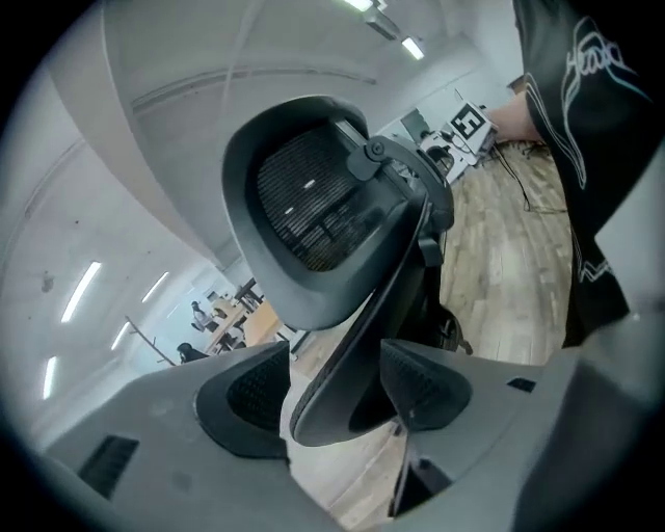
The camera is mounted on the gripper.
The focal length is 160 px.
For this image, is point (452, 260) less than 0.58 metres away from the camera? Answer yes or no.
no

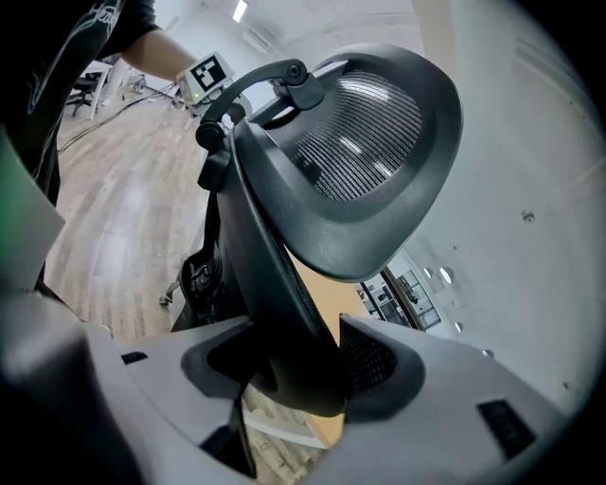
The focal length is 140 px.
For this image, is point (191, 226) less than 0.6 metres away from the camera? Answer yes or no.
no

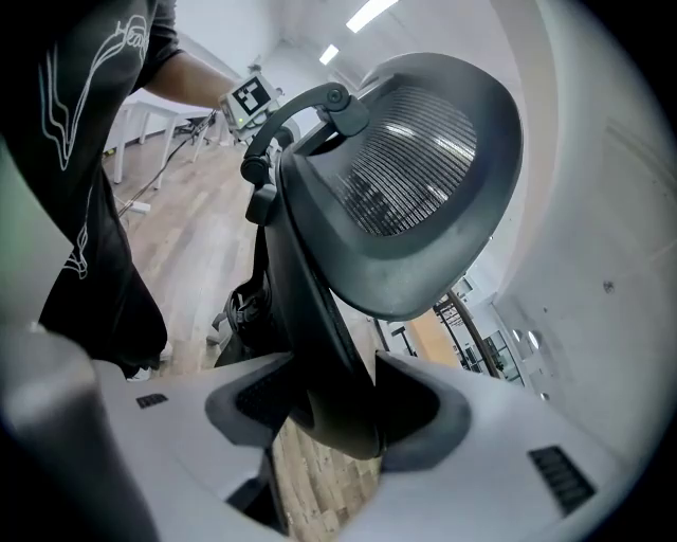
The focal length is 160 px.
For this image, is point (212, 246) less than 0.8 metres away from the camera? Answer yes or no.
no

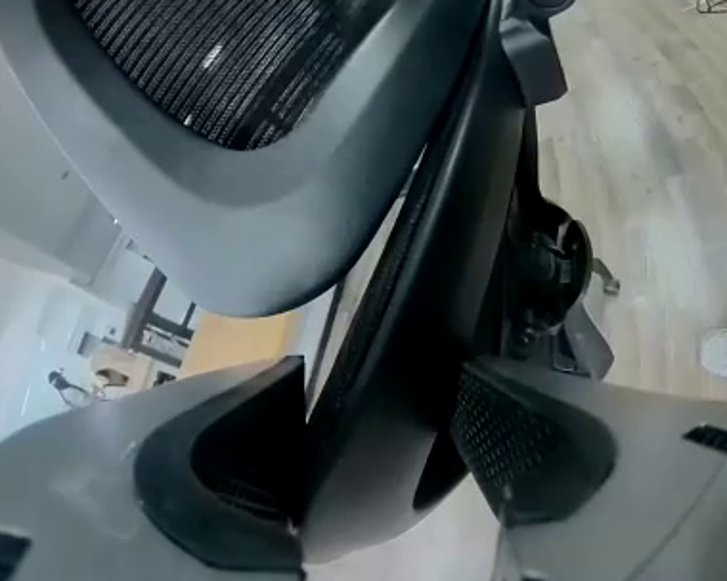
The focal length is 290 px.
For this image, is point (572, 190) less than 0.55 metres away from the camera? Answer yes or no.
no

